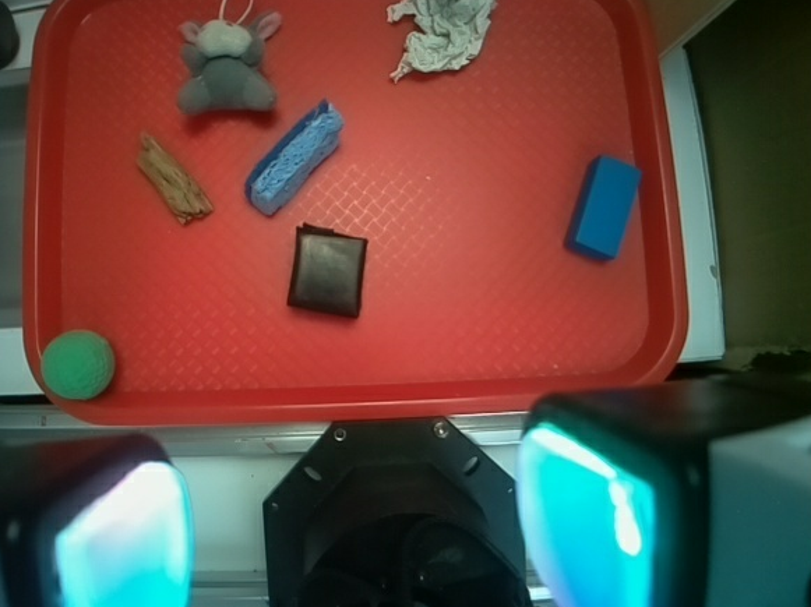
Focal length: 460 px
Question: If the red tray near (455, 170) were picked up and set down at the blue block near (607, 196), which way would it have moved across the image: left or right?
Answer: right

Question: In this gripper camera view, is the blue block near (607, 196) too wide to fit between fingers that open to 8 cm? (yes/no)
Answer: no

